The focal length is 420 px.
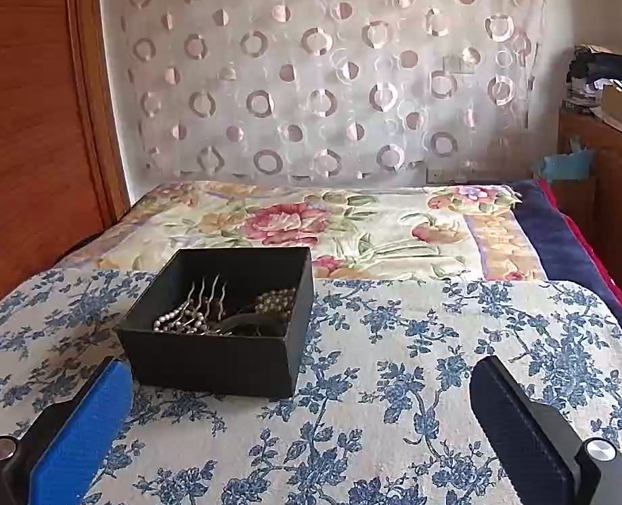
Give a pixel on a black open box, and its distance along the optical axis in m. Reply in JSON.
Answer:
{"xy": [212, 361], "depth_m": 0.275}

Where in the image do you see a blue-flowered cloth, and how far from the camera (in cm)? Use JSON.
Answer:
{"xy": [371, 499], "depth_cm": 20.7}

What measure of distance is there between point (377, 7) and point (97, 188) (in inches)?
60.52

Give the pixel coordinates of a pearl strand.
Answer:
(174, 319)

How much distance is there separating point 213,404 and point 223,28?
2117mm

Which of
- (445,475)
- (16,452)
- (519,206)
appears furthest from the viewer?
(519,206)

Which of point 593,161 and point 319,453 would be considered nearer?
point 319,453

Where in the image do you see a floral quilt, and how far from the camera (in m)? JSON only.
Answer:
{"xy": [303, 222], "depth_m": 1.295}

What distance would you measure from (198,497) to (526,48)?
2.25 metres

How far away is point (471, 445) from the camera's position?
0.23 m

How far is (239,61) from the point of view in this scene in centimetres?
199.8

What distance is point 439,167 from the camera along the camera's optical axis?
2.12 m

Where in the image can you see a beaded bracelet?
(276, 302)

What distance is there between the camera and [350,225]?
1246 millimetres

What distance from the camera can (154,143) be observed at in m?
2.26

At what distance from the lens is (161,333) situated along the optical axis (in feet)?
0.89

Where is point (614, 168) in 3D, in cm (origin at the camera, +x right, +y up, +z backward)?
(127.8, 34.3, -138.4)

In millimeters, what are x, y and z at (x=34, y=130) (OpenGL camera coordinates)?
(-824, 360, -1007)

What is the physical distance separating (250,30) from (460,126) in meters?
1.20

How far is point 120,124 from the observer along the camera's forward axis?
2.22m

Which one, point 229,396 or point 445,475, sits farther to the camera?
point 229,396

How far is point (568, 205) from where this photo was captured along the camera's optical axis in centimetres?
158.9

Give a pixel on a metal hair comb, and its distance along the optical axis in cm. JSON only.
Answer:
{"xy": [206, 298], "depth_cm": 37.6}
